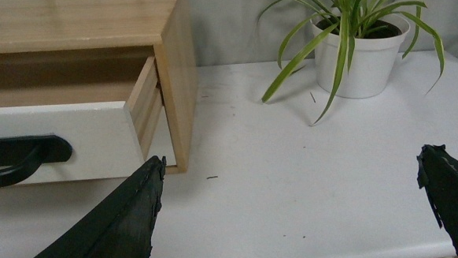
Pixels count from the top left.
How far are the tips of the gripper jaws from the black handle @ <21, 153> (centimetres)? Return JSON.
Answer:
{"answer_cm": 25.0}
